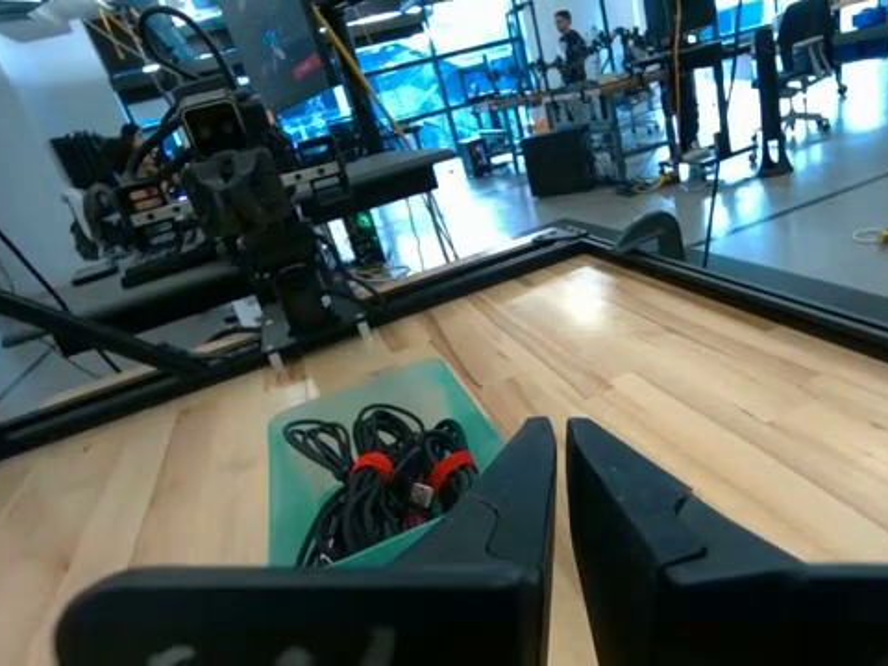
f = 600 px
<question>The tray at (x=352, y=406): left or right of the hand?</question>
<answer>left</answer>
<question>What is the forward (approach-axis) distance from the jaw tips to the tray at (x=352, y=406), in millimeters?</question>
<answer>281</answer>
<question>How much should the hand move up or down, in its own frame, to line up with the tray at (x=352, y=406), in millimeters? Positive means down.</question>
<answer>138</answer>
